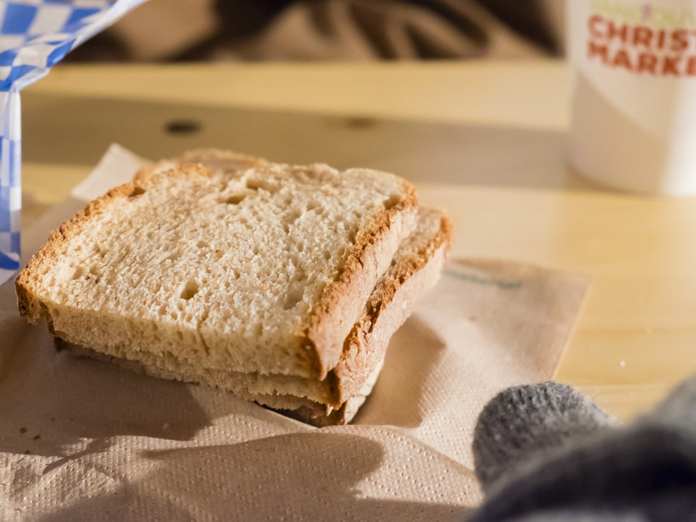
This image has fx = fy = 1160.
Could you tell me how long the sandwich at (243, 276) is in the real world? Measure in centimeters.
around 11.5 centimeters

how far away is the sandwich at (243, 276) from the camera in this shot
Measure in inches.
around 12.3 inches

